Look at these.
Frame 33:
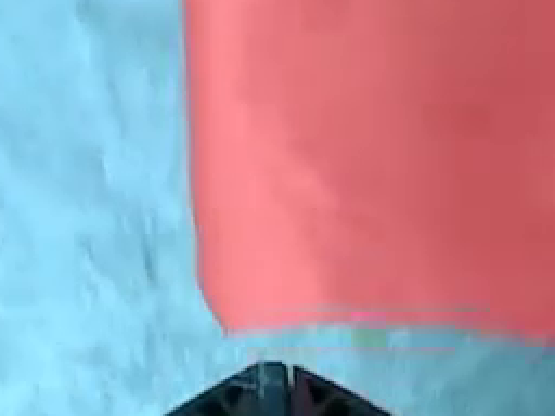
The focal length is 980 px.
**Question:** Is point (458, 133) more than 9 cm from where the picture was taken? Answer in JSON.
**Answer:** {"answer": true}

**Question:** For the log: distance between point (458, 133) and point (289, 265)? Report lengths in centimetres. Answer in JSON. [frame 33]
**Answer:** {"answer_cm": 4.4}

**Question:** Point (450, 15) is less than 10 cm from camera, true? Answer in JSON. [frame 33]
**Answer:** {"answer": false}

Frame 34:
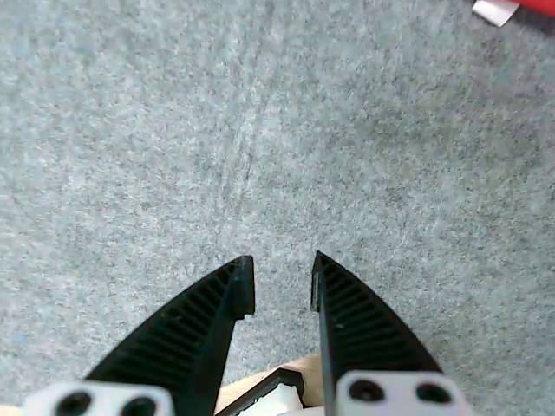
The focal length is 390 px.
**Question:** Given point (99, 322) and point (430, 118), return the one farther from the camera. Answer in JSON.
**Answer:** {"answer": "point (99, 322)"}

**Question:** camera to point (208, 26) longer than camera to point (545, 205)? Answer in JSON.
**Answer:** {"answer": false}

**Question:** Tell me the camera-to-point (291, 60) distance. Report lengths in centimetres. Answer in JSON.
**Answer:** {"answer_cm": 16.2}

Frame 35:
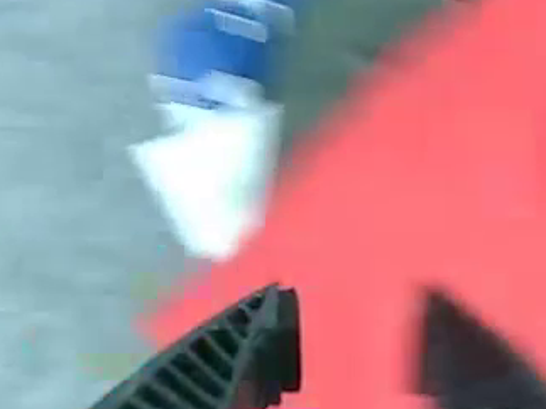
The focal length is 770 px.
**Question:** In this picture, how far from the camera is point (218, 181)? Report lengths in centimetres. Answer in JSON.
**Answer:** {"answer_cm": 25.5}

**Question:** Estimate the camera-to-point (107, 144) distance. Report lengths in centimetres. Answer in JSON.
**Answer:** {"answer_cm": 29.4}

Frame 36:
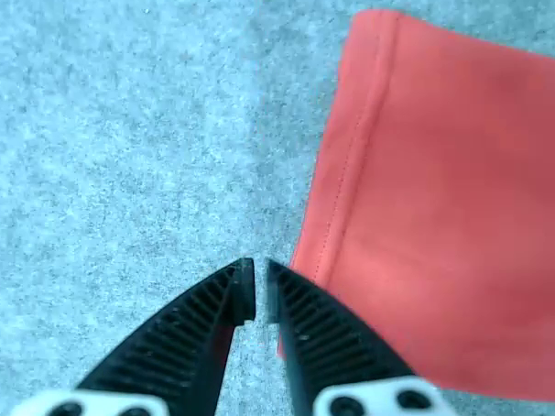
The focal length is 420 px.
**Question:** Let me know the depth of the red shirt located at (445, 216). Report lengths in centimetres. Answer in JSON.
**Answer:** {"answer_cm": 16.8}

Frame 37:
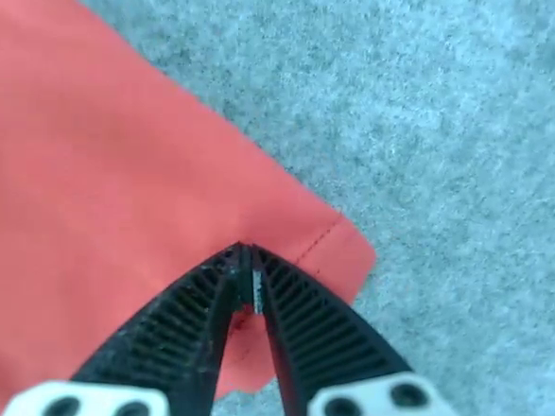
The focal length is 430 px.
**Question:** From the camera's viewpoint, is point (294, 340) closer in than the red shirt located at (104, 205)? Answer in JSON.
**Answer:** {"answer": true}

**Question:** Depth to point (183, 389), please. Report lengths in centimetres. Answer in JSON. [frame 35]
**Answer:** {"answer_cm": 10.6}

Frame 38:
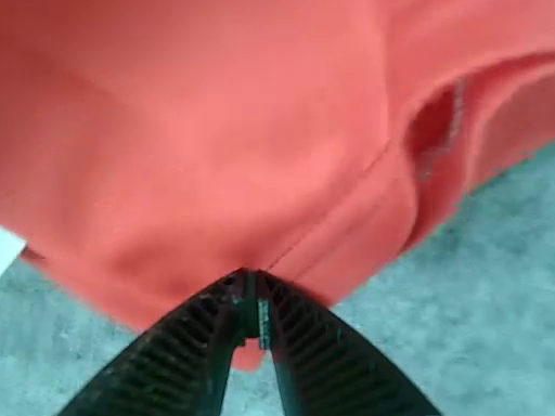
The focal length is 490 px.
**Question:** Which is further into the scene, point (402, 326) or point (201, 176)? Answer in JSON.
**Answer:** {"answer": "point (402, 326)"}

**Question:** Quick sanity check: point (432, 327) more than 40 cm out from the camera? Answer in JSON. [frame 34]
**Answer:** {"answer": false}

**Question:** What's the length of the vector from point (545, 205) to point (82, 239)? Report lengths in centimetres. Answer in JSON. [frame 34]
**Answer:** {"answer_cm": 22.3}

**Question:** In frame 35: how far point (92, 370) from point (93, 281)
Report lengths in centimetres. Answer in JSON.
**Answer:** {"answer_cm": 3.4}

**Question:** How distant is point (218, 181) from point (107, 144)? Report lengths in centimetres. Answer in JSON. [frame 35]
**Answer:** {"answer_cm": 6.0}

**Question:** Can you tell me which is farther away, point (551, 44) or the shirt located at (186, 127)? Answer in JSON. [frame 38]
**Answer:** {"answer": "shirt located at (186, 127)"}

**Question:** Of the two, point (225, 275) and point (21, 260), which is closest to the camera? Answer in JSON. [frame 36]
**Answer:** {"answer": "point (225, 275)"}

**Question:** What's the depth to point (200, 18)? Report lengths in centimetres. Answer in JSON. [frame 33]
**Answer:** {"answer_cm": 19.2}

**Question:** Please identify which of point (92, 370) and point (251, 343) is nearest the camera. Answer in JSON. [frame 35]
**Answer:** {"answer": "point (251, 343)"}

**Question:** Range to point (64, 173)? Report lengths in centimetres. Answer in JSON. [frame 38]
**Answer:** {"answer_cm": 13.2}

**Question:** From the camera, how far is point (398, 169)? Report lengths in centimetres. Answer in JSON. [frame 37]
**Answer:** {"answer_cm": 14.3}

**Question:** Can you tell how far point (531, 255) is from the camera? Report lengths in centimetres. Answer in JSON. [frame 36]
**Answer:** {"answer_cm": 17.4}

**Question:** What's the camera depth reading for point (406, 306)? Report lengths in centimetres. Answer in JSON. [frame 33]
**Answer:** {"answer_cm": 20.4}

